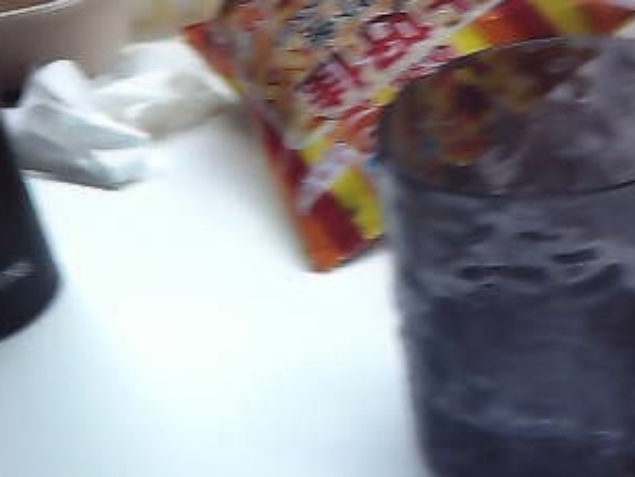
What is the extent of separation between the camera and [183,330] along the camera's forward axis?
33.7 centimetres

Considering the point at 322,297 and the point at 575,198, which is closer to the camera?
the point at 575,198

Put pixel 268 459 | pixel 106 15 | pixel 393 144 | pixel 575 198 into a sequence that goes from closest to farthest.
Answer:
pixel 575 198, pixel 393 144, pixel 268 459, pixel 106 15

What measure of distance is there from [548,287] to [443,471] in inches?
2.94

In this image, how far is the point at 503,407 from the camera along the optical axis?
231mm

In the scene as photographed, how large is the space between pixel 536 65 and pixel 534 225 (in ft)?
0.24

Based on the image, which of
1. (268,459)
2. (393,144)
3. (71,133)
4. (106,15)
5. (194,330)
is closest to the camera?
(393,144)

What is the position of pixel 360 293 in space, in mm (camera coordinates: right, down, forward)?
(15, 20, 340)

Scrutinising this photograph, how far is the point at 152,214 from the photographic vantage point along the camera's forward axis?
411 millimetres

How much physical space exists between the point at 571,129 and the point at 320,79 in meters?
0.14

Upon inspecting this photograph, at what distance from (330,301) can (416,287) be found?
113 mm

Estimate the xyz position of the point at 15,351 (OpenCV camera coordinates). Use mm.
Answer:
(-113, 42, 341)

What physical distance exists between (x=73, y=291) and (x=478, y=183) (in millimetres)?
175

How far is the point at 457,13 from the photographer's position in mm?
375

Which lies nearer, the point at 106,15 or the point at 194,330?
the point at 194,330

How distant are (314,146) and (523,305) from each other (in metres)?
0.17

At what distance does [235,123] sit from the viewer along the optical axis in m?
0.47

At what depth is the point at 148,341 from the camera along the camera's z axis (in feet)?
1.10

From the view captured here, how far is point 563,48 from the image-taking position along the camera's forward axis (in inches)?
10.05

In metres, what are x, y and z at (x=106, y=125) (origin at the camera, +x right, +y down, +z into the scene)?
(-0.099, -0.054, 0.445)

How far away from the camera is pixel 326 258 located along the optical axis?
1.167ft

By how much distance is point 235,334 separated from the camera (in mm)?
330
